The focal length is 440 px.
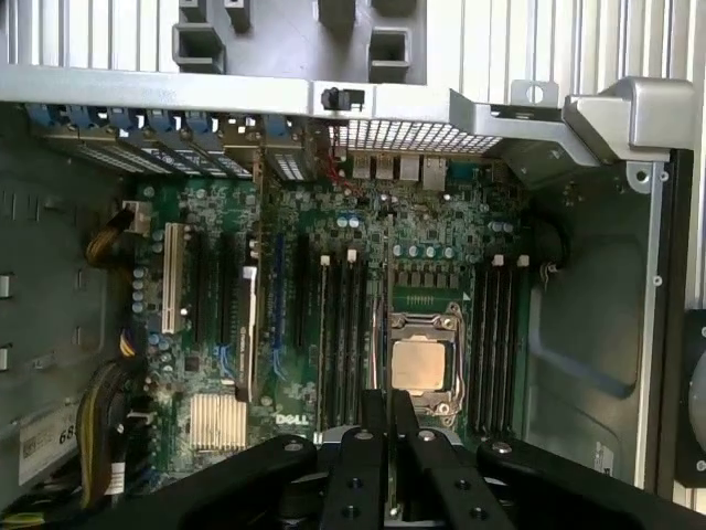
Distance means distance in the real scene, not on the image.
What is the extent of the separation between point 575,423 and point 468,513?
9.82 inches

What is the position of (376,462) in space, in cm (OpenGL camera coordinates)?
(0.5, -4.2, -9.5)

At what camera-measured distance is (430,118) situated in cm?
20.0

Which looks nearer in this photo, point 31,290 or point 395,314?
point 31,290

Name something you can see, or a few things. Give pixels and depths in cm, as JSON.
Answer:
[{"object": "CPU socket", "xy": [424, 366], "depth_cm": 34.8}, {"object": "motherboard", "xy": [298, 332], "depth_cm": 34.5}]

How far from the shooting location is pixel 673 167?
8.13 inches

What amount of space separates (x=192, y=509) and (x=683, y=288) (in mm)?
229

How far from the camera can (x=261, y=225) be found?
0.916ft

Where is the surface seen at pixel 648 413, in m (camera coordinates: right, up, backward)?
(0.143, -0.069, -0.207)

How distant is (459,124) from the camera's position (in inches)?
8.15

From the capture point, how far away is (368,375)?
35.2 centimetres

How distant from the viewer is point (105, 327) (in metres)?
0.32

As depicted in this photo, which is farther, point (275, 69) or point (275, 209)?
point (275, 69)

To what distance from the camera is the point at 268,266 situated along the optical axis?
11.87 inches

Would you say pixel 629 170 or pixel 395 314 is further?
pixel 395 314

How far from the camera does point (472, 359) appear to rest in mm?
354

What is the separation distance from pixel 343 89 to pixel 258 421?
26.7 centimetres

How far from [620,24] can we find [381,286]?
1.020ft
